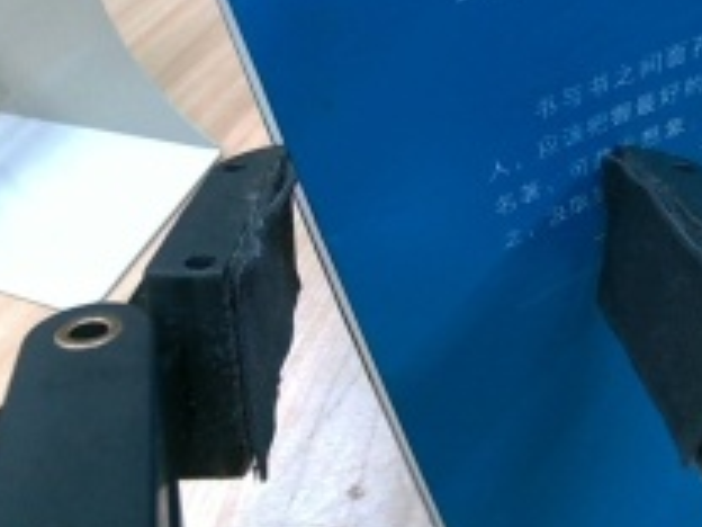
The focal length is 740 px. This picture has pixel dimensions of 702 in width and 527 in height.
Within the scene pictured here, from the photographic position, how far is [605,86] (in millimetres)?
102

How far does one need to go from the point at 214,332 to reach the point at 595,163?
56 millimetres

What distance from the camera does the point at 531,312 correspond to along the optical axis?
110 mm

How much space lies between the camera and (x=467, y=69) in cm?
9.6

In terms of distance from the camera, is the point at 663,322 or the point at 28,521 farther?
the point at 663,322

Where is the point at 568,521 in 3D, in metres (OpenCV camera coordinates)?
(0.041, 0.048, 0.137)

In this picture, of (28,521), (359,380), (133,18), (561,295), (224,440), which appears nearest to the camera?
(28,521)

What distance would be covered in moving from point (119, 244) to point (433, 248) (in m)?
0.187

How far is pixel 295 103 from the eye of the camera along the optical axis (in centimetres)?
9.1

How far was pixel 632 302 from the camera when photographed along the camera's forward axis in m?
0.094

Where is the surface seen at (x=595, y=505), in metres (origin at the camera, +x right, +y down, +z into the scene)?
(0.046, 0.045, 0.137)

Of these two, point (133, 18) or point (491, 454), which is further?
point (133, 18)

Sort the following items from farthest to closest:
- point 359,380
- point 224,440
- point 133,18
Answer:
point 133,18 > point 359,380 > point 224,440

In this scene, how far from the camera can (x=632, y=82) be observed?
10.2cm

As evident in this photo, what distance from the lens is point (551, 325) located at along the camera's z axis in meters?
0.113

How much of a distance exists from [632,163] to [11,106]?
0.319 metres

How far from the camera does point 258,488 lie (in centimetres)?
19.2

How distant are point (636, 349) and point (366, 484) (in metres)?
0.106

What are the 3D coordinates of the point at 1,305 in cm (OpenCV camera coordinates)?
(-11.9, 1.4, 26.1)

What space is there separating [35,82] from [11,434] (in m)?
0.288

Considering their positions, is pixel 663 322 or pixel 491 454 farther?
pixel 491 454

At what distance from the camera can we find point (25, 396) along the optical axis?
0.068 metres

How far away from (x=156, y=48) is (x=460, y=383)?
30.1cm
